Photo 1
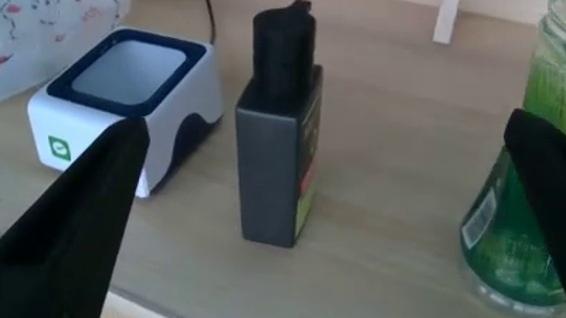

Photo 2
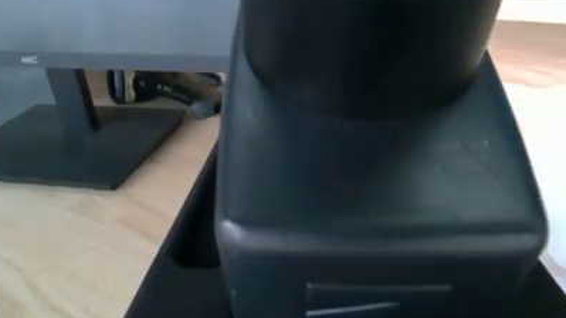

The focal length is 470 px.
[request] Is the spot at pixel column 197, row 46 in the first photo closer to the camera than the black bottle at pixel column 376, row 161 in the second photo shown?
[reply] No.
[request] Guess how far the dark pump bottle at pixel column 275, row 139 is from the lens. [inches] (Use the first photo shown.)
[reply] 9.2 inches.
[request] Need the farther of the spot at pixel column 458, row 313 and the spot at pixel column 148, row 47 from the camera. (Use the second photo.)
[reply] The spot at pixel column 148, row 47.
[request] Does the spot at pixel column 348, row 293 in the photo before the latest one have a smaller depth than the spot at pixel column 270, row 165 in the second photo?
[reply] No.
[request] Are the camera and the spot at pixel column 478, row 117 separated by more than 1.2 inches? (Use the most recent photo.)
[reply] Yes.
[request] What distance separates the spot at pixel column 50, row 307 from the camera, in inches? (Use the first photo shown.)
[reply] 2.9 inches.
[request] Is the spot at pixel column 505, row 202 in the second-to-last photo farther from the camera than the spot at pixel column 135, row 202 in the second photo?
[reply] No.
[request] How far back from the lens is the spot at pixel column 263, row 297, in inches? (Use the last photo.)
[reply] 2.4 inches.
